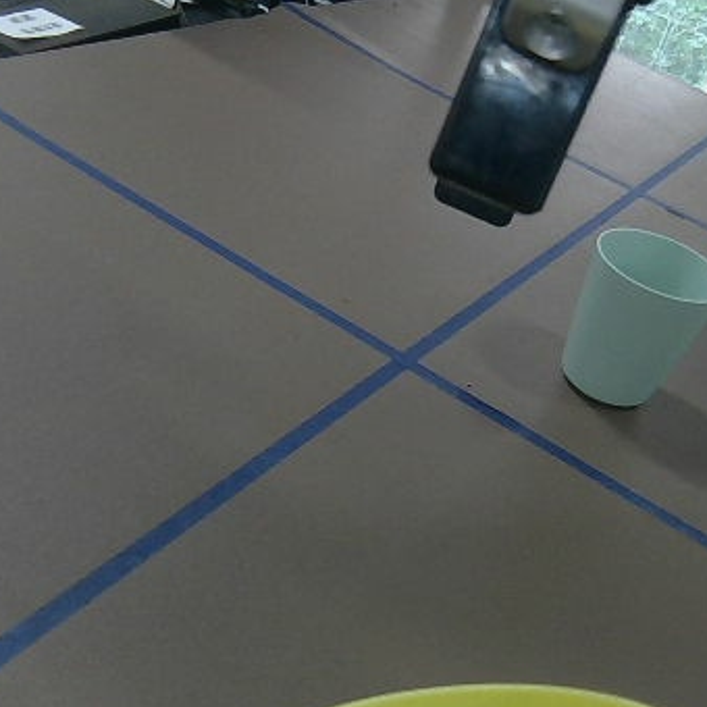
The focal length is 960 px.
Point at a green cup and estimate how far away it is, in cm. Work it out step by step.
Location: (672, 275)
Opposite edges: (617, 405), (670, 240)
Size in pixels = √((670 − 617)² + (405 − 240)²) = 173 px
Actual size ≈ 10.3 cm
Depth = focal length × actual size / size in pixels = 960 × 10.3 / 173 = 57.2 cm
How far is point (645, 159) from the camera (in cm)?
91.5
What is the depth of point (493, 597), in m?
0.425
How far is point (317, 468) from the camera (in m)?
0.457
